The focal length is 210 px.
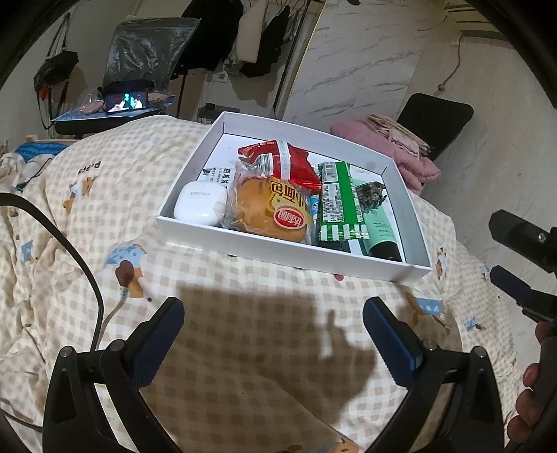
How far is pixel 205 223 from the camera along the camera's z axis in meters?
0.163

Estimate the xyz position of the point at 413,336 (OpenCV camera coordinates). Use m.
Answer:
(0.057, 0.040, 0.066)

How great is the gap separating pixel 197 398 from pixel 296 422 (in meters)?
0.070

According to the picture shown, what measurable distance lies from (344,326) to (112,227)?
25.3 centimetres

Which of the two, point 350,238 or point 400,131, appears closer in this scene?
point 350,238

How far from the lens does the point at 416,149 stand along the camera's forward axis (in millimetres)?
579

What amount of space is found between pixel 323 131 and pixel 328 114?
4.30 inches

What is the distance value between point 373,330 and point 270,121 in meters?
0.276

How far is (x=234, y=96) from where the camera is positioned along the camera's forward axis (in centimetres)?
140.9

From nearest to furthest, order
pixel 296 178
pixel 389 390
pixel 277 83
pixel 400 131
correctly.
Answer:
1. pixel 389 390
2. pixel 296 178
3. pixel 400 131
4. pixel 277 83

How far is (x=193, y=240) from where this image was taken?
0.169m

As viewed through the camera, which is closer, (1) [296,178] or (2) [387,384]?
(2) [387,384]

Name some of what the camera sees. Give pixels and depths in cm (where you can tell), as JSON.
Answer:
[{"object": "black cable", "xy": [80, 258]}, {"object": "red snack packet", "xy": [282, 160], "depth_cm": 20.6}, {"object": "white shallow box", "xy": [279, 249], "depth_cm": 17.0}, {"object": "checked bedspread", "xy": [244, 331], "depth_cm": 15.4}, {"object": "white earbud case", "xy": [200, 206], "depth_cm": 16.4}, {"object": "lit phone", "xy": [127, 103], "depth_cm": 50.7}]

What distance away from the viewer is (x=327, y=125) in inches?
44.37

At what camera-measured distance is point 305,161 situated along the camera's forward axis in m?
0.218

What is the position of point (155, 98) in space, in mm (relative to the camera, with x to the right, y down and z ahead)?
(-452, -537, 597)

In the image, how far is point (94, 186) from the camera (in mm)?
197

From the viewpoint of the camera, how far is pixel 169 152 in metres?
0.227
